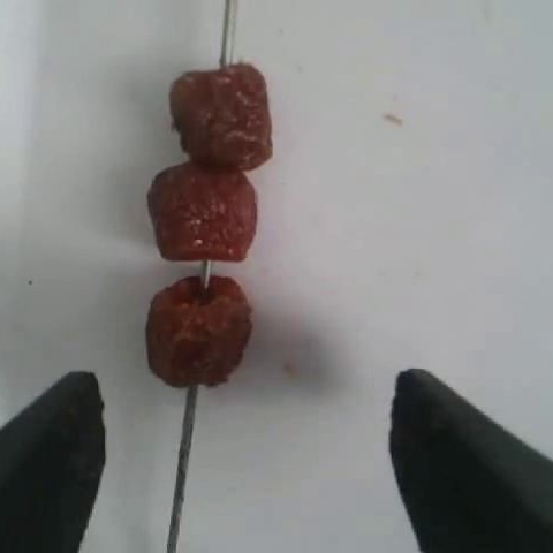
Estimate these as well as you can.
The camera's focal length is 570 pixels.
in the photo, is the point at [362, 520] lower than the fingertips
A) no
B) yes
B
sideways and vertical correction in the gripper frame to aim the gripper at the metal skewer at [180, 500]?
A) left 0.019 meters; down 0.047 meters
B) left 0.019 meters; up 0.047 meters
A
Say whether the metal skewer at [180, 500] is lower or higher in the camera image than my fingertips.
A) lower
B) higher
A
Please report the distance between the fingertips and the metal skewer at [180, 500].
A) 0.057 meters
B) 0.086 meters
A
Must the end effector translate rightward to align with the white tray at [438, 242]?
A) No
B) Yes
B
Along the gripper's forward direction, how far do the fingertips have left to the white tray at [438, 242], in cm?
2.4 centimeters
